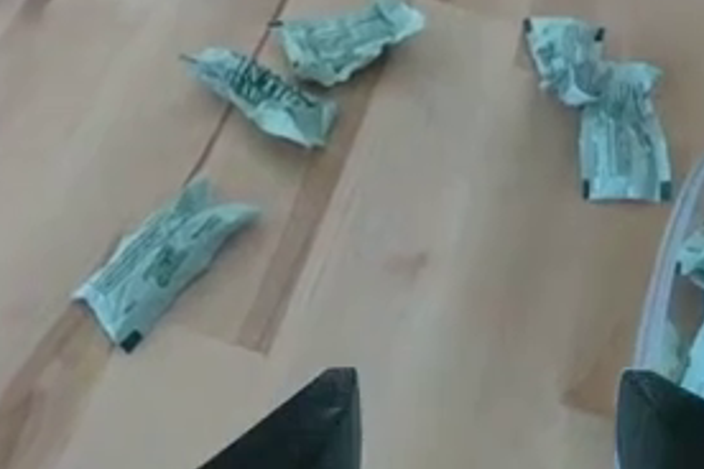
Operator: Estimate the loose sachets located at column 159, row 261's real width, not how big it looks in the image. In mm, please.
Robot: ~23 mm
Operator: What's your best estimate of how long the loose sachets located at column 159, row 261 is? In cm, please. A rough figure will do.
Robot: ~5 cm
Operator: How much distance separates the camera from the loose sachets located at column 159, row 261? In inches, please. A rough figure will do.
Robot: ~10 in
